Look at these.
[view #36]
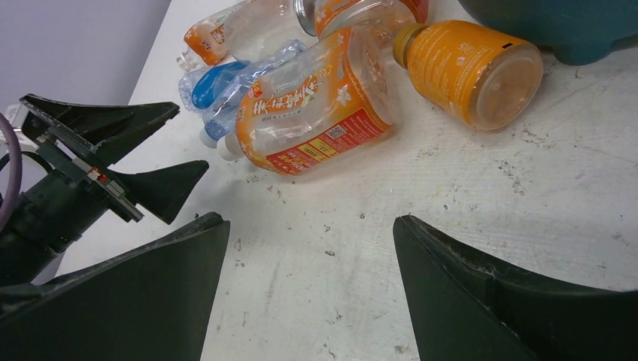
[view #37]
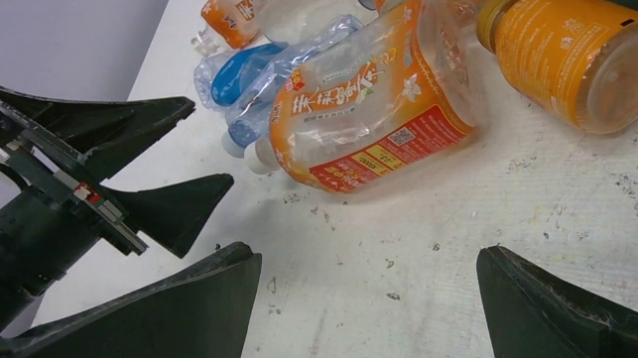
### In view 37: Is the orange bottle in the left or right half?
right

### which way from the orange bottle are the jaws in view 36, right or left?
left

